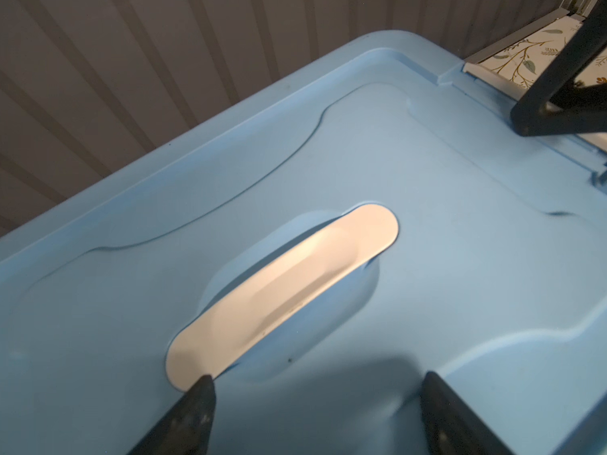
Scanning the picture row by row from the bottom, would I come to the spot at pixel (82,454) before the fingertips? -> Yes
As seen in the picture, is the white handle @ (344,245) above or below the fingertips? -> Above
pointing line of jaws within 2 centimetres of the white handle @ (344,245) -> No
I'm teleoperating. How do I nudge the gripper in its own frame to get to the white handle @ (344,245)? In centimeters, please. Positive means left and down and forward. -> (-1.4, -2.8, 4.6)
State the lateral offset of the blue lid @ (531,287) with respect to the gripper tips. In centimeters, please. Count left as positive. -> -8.6
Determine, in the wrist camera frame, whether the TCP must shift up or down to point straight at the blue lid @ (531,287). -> up
